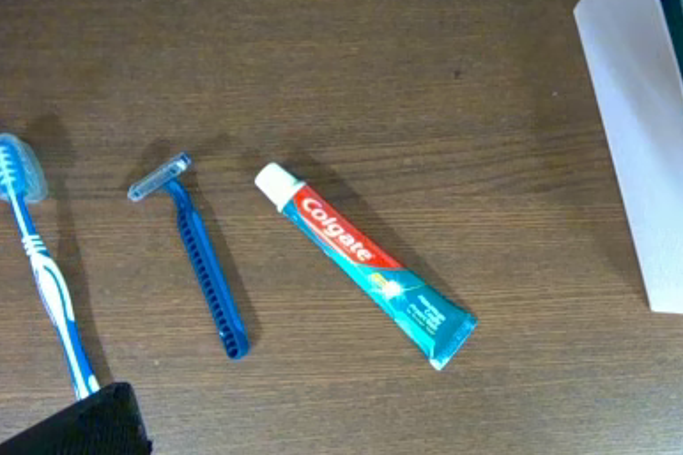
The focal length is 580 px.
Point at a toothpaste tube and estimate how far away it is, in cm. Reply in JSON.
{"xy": [437, 324], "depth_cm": 31.4}
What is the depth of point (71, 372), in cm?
30.2
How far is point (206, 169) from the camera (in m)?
0.330
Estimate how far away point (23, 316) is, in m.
0.313
